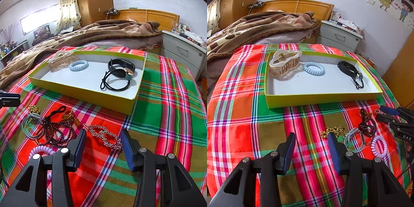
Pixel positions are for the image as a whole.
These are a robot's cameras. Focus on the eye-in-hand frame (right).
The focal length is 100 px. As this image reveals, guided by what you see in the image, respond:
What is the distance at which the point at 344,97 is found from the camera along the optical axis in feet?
0.583

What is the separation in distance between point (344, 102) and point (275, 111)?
141mm

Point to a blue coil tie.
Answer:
(313, 68)

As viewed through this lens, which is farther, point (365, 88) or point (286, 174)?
point (365, 88)

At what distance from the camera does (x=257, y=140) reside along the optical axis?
119 mm

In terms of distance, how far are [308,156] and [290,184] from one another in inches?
2.00

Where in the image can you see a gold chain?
(332, 130)

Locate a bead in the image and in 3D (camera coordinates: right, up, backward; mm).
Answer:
(360, 77), at (151, 81, -261)

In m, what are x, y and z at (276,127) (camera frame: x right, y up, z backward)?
(-0.051, -0.036, -0.138)

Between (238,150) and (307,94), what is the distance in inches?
5.33

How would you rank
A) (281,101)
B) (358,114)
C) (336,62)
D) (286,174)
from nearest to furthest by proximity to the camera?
(286,174)
(281,101)
(358,114)
(336,62)

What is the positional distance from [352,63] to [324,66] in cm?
11.7

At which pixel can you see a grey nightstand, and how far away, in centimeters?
(338, 36), 72.8 centimeters

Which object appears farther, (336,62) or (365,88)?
(336,62)

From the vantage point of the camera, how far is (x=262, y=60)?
0.744 feet

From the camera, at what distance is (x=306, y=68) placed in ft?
0.734

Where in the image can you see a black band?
(346, 67)

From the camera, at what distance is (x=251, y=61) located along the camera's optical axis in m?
0.214

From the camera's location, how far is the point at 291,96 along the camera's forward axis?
0.461 ft

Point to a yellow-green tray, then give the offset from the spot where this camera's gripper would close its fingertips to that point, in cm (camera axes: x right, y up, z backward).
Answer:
[320,98], offset (1.7, 5.0, -3.7)

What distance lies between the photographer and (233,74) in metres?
0.176

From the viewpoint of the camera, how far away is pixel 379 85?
29.6 cm

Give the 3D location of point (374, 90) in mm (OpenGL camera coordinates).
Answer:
(187, 41, -241)
